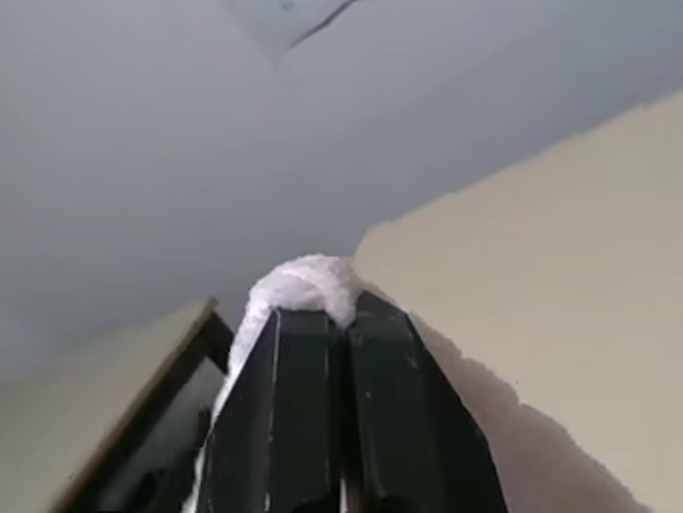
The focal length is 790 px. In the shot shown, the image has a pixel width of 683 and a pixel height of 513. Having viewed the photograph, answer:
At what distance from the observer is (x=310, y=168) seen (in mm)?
1486

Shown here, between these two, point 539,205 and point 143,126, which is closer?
point 539,205

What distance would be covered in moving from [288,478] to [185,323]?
1.31 metres

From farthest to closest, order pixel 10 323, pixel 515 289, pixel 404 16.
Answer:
pixel 10 323 > pixel 404 16 > pixel 515 289

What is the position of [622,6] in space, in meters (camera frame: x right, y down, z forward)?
(0.391, -0.351, 1.126)

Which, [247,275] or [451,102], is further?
[247,275]

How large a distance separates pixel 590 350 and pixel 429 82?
2.506 ft

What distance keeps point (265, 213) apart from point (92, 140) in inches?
16.05

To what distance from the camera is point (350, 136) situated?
55.57 inches

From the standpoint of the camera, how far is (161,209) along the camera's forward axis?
5.521ft

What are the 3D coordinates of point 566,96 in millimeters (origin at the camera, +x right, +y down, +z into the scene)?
(343, -248, 1236)

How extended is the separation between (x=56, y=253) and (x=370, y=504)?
1.94 metres

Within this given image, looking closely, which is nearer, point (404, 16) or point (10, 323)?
point (404, 16)

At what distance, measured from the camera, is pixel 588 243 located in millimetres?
746

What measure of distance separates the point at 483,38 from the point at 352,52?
21.7cm

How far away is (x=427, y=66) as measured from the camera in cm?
127.7

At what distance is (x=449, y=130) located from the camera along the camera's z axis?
1341 mm

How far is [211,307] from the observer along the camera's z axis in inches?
54.22

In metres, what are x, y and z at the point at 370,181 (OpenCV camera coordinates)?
(0.049, -0.140, 1.461)

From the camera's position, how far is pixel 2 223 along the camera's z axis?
6.164 feet

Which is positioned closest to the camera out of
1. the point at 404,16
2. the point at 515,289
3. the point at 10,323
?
the point at 515,289

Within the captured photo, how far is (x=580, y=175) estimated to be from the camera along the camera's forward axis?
871 millimetres

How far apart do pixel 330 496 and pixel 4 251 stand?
2057 millimetres
